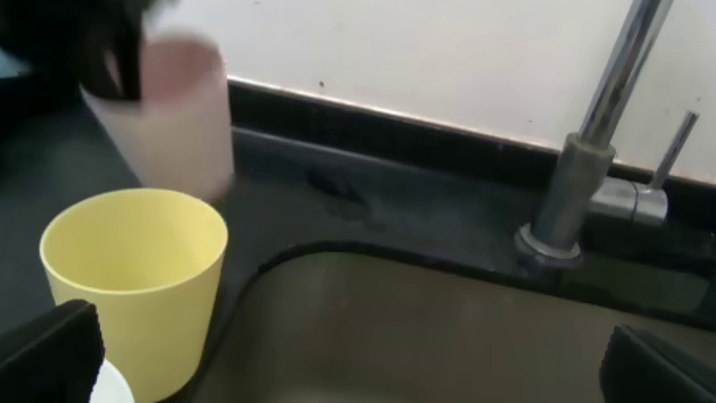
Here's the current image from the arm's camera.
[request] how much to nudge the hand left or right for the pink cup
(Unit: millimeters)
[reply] 95 to the left
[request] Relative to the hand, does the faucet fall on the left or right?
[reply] right
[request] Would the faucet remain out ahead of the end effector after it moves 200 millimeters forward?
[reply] yes
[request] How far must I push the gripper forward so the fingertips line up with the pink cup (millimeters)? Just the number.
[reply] 185
